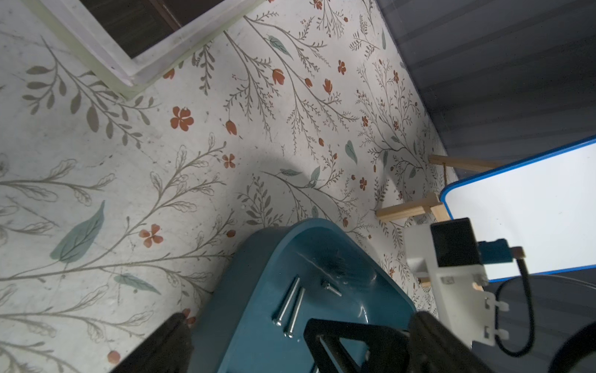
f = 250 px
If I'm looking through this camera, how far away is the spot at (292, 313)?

23.8 centimeters from the camera.

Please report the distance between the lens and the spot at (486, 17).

Looks like 36.6 centimeters.

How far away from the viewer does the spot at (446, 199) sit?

29.8 centimeters or so.

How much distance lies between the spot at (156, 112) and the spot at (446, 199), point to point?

Approximately 30.8 centimeters.

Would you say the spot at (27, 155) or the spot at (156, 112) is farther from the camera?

My answer is the spot at (156, 112).

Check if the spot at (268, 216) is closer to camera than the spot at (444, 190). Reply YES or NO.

YES

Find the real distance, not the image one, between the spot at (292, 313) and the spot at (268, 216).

Close to 9.1 centimeters.

